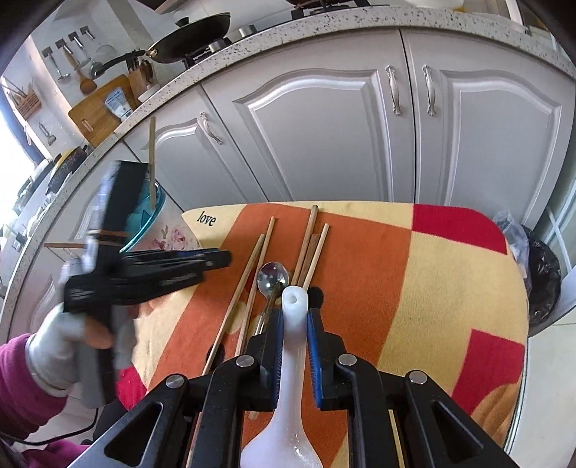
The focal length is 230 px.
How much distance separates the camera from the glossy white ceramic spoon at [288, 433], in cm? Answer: Roughly 8.6 centimetres from the viewpoint.
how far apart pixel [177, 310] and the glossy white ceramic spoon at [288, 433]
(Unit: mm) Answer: Approximately 261 millimetres.
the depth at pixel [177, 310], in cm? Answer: Its depth is about 29.2 centimetres.
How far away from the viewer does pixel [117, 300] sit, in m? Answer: 0.118 metres.
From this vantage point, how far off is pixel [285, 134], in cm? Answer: Looks like 51.2 centimetres.
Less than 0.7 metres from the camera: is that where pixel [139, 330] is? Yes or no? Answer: yes
